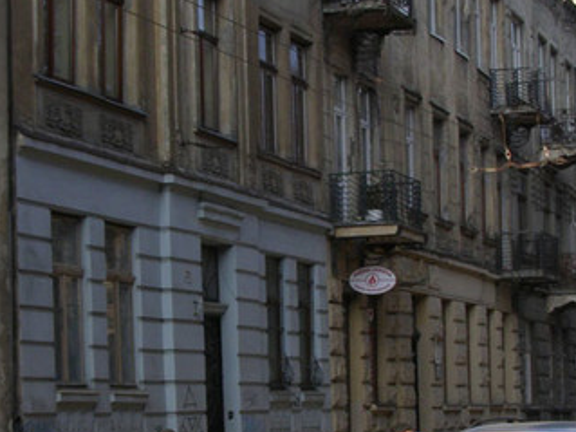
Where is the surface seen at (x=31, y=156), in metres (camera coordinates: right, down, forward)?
(-3.00, -0.70, 19.98)

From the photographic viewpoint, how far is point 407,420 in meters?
33.8

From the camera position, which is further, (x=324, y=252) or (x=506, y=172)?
(x=506, y=172)

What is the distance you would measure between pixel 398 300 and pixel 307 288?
483 centimetres

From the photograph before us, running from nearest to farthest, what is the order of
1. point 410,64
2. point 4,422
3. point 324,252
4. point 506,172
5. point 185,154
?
point 4,422 < point 185,154 < point 324,252 < point 410,64 < point 506,172

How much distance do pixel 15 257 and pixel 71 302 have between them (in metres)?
1.76

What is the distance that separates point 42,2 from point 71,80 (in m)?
1.15

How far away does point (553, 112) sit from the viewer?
4636 cm

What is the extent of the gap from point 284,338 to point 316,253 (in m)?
2.05

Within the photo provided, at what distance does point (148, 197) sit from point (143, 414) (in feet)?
9.49

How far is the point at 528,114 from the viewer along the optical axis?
139 feet

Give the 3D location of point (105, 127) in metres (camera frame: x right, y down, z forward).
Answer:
(-2.34, -1.13, 21.86)

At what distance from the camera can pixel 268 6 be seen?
2767cm

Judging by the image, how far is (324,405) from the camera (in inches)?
1148

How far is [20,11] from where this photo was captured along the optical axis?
65.5ft

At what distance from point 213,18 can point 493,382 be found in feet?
59.0

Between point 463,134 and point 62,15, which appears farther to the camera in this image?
point 463,134

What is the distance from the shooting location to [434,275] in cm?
3565

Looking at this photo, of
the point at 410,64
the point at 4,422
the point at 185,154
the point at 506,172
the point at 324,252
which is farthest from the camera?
the point at 506,172

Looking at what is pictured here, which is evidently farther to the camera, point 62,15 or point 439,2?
point 439,2

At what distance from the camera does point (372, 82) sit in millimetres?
32500

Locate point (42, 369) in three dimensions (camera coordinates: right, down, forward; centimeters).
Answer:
(-287, 179, 1995)

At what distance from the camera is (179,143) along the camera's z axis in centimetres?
2374
